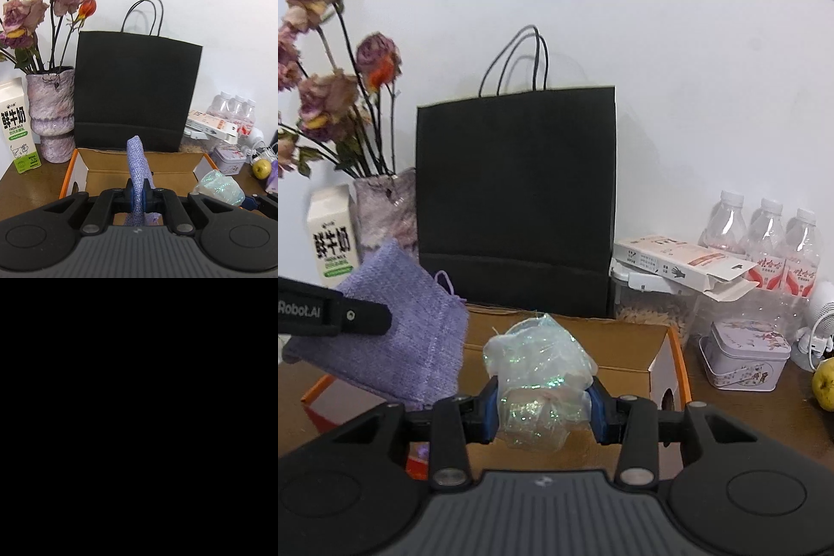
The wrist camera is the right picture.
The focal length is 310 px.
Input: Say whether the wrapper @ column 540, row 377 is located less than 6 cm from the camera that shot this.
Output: No.
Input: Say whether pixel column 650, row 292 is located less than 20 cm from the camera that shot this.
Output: No.
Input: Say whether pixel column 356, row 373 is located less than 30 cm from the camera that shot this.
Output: Yes.
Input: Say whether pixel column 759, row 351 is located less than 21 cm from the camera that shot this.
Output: No.
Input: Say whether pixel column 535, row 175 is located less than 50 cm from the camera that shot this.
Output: Yes.
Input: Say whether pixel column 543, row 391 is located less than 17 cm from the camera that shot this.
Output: Yes.
